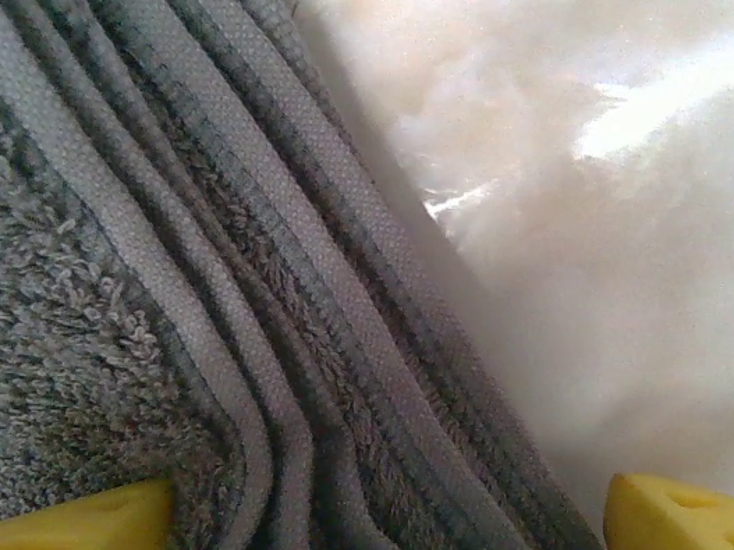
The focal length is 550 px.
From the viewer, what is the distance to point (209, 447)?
90mm

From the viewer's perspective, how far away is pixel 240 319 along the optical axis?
91 mm

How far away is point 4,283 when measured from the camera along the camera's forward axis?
0.085 metres

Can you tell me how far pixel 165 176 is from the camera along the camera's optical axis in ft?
0.303

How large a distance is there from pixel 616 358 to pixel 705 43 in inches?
2.00

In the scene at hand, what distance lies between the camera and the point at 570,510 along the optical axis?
0.094 meters

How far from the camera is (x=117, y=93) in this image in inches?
3.55

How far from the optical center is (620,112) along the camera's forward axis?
8.3 cm

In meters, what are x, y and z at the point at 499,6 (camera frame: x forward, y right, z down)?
(0.084, 0.020, -0.041)

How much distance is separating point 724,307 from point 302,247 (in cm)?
7.0

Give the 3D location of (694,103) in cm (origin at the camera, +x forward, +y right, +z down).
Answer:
(8.1, 5.0, -2.6)

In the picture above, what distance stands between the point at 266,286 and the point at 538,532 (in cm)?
6.5

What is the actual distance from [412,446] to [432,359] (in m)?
0.015

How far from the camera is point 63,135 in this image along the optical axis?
0.084 metres

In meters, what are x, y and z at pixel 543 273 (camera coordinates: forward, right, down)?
(0.091, 0.030, 0.000)

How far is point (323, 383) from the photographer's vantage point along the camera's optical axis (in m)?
0.093

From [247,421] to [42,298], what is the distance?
36 mm

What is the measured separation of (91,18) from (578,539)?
119 millimetres
